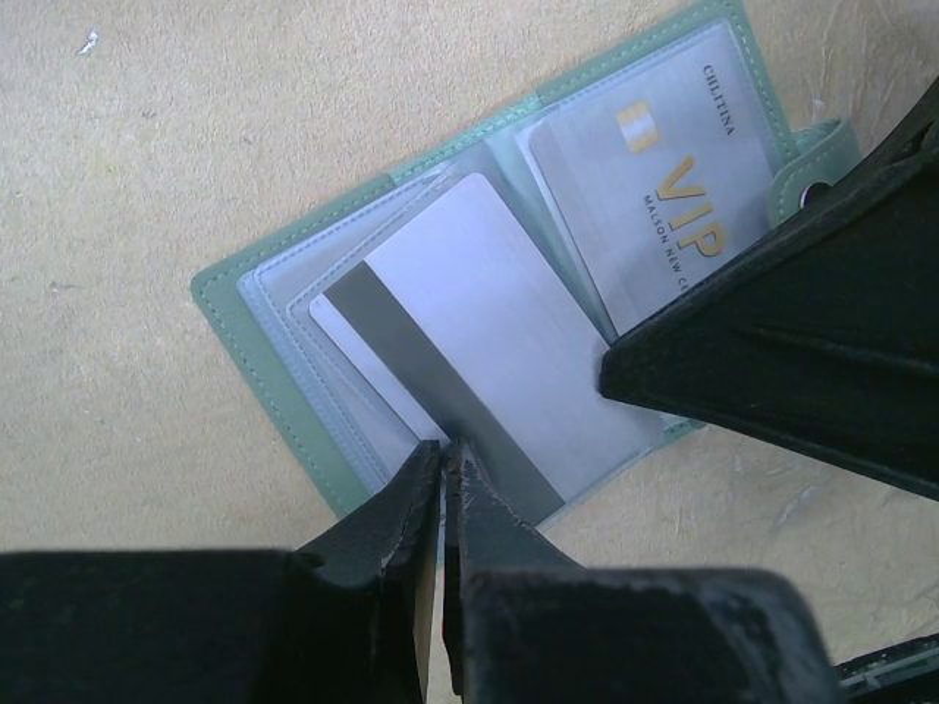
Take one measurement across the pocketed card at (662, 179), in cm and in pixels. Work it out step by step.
Actual size: about 6.3 cm
Opposite edges: (567, 227), (769, 126)
Size in pixels = sqrt((769 - 567)^2 + (227 - 126)^2) = 226 px
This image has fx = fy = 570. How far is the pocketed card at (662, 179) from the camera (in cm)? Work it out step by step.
Distance from the camera = focal length * actual size / size in pixels = 570 * 6.3 / 226 = 15.9 cm
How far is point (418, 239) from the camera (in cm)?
14.8
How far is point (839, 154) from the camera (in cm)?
15.3
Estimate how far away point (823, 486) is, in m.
0.18
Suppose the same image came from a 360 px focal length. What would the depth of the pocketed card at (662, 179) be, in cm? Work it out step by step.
Distance from the camera = focal length * actual size / size in pixels = 360 * 6.3 / 226 = 10.0 cm
